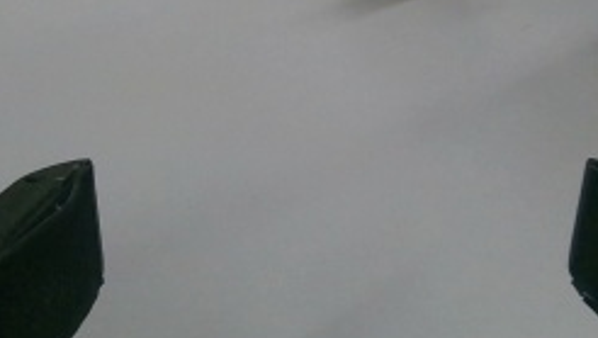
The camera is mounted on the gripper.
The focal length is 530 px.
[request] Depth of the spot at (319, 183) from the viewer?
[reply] Roughly 8.5 inches.
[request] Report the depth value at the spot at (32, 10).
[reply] It's roughly 11.9 inches from the lens.
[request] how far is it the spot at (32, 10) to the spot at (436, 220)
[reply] Around 10.1 inches.
